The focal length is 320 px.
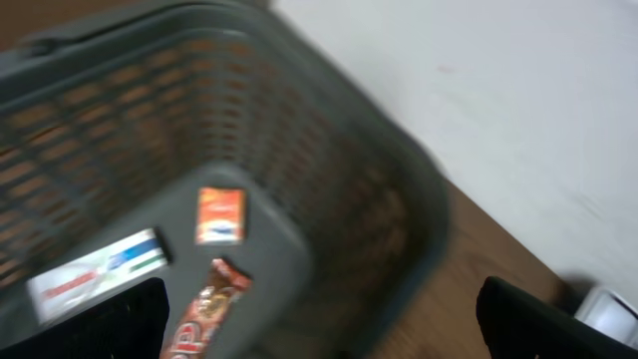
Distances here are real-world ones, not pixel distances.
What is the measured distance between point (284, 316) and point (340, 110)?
26.5 centimetres

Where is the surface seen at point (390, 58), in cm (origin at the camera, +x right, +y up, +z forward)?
(11.3, 20.4, 54.0)

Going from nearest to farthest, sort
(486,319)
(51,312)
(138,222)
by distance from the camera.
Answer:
1. (486,319)
2. (51,312)
3. (138,222)

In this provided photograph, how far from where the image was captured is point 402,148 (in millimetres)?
262

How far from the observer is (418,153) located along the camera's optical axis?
260mm

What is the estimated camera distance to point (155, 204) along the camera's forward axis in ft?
1.401

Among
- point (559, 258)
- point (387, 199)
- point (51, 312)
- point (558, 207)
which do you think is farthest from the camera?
point (559, 258)

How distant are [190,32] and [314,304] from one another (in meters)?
0.297

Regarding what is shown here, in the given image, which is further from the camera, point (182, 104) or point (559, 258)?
point (559, 258)

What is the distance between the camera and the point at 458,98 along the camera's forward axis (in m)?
0.499

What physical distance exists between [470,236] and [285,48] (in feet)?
1.515

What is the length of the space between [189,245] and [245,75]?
229 millimetres

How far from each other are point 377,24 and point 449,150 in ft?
0.794

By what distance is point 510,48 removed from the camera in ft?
1.363

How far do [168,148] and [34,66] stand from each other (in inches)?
6.73

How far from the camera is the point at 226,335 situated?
383 millimetres

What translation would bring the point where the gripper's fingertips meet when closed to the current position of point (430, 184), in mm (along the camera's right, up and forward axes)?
(85, 30, 157)

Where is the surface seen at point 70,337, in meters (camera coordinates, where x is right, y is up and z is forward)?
(-0.049, -0.031, 0.063)

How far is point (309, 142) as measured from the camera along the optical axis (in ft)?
1.109

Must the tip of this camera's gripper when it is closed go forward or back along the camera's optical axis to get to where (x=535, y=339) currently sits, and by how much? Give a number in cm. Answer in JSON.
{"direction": "back", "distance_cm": 2.7}

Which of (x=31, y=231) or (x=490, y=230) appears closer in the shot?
(x=31, y=231)

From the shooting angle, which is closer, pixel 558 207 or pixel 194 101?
pixel 194 101

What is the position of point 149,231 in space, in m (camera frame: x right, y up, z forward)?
(-0.211, -0.063, 0.393)

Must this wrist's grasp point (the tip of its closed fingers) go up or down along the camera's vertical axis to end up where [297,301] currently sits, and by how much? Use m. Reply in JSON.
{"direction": "down", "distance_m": 0.122}

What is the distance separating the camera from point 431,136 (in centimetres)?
57.1

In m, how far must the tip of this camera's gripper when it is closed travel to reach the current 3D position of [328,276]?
0.318

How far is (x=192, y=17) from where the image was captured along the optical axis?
283 millimetres
